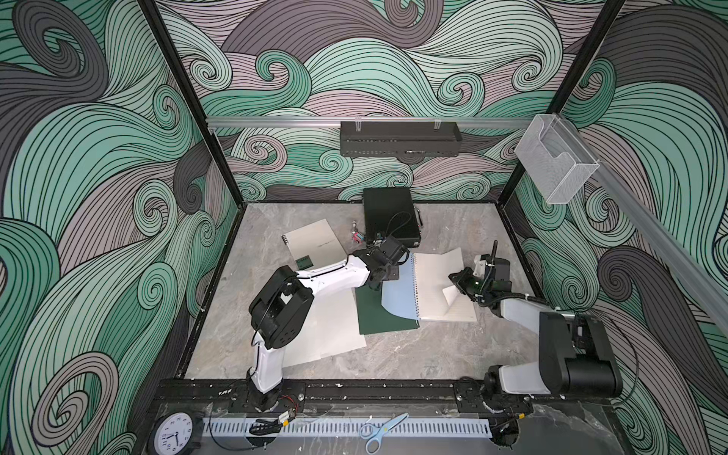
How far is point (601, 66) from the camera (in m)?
0.772
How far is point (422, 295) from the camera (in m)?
0.940
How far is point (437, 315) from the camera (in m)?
0.885
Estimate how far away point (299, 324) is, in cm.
50.4
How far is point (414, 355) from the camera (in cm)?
82.4
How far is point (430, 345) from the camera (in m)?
0.845
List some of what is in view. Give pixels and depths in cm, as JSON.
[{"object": "black case", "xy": [383, 206], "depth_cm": 116.6}]
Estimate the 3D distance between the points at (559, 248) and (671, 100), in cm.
48.7
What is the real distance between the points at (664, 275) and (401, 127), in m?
0.783
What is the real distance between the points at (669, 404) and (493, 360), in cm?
35.3
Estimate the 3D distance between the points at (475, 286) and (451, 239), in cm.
32.8
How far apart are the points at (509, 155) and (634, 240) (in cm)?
53.1
